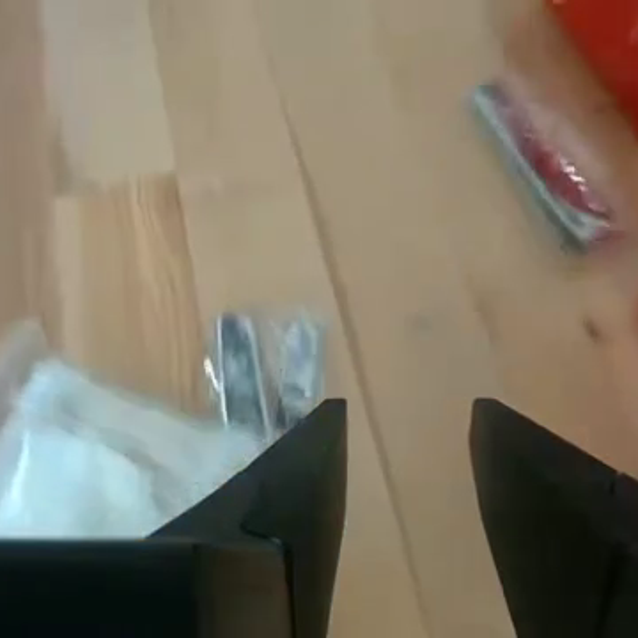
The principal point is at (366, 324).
xyz of the pinkish tube relative to the camera, in cm, axes x right, y down, z forward.
=> (6.3, -5.7, 20.3)
Using a camera-centered coordinate system with x right, y down, z forward, where is the silvery sachet, in cm?
=> (-3.1, 1.3, 17.9)
Using camera axes x right, y down, z forward, what displacement in cm would take the gripper's fingertips to the white packet?
=> (-9.5, 2.0, 5.0)
